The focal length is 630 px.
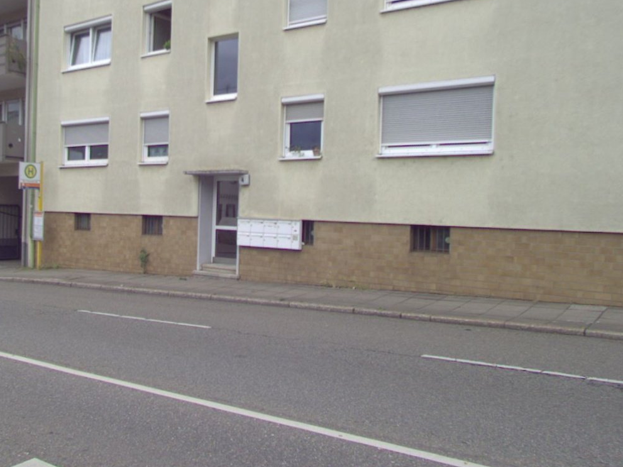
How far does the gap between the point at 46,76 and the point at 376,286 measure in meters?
12.4

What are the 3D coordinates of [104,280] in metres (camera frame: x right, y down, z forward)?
(-5.40, 1.21, 15.88)

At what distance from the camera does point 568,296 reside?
1178cm

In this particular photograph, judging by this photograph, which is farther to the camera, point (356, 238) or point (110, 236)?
point (110, 236)

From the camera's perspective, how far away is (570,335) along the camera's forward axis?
9614 mm

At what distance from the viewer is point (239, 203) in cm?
1498

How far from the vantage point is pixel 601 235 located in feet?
37.9

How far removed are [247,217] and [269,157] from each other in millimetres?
1482

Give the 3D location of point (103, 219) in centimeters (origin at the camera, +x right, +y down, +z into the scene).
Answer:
(-598, -36, 1742)

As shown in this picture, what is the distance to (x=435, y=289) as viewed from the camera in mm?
12842

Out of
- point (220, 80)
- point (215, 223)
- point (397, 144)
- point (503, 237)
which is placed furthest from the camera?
point (220, 80)

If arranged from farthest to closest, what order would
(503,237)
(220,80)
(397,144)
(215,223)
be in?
(220,80) → (215,223) → (397,144) → (503,237)

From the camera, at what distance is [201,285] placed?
14.6m

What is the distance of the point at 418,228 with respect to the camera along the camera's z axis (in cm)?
1317

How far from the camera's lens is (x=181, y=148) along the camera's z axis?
15.9 m

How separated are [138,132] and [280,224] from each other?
5227 millimetres

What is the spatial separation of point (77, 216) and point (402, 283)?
33.6 ft

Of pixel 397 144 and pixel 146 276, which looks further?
pixel 146 276

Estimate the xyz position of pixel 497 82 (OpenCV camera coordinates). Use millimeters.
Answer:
(3314, -2685, 12193)

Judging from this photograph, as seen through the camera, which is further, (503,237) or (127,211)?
(127,211)

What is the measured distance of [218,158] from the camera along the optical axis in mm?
15290

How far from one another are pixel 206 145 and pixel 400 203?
5.18 metres

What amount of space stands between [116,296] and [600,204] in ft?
30.5
